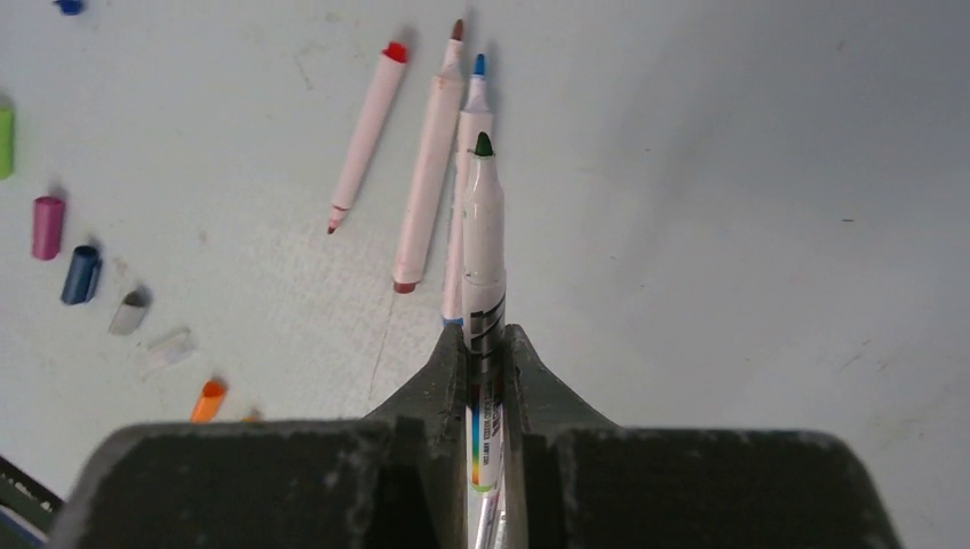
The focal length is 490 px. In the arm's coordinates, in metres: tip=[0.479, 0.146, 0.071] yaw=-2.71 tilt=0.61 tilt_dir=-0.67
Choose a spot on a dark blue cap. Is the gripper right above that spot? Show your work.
Dark blue cap: pixel (86, 260)
Going straight down, the gripper lands at: (534, 268)
Offset right in the picture ~ -0.256 m
Offset up in the picture ~ -0.015 m
Picture right, in the arm's axes = (cos(yaw), sin(yaw)) = (cos(-2.71), sin(-2.71)) = (-0.908, -0.418)
Picture up, in the arm's axes = (-sin(yaw), cos(yaw)) = (0.418, -0.908)
Move = offset right * picture right + offset up * picture up = -0.256 * (-0.908, -0.418) + (-0.015) * (0.418, -0.908) = (0.226, 0.121) m
Goal = tip + move = (0.479, 0.146) + (0.226, 0.121) = (0.705, 0.267) m
Length of the move = sqrt(0.226**2 + 0.121**2) = 0.256 m
Lined up (within 0.02 m)? 0.256 >= 0.02, so no
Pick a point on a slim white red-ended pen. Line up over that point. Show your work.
Slim white red-ended pen: pixel (382, 90)
Going straight down, the gripper lands at: (534, 268)
Offset right in the picture ~ -0.059 m
Offset up in the picture ~ 0.070 m
Picture right, in the arm's axes = (cos(yaw), sin(yaw)) = (cos(-2.71), sin(-2.71)) = (-0.908, -0.418)
Picture up, in the arm's axes = (-sin(yaw), cos(yaw)) = (0.418, -0.908)
Move = offset right * picture right + offset up * picture up = -0.059 * (-0.908, -0.418) + 0.070 * (0.418, -0.908) = (0.083, -0.039) m
Goal = tip + move = (0.479, 0.146) + (0.083, -0.039) = (0.562, 0.107) m
Length of the move = sqrt(0.083**2 + (-0.039)**2) = 0.092 m
Already lined up (within 0.02 m)? 0.092 >= 0.02, so no
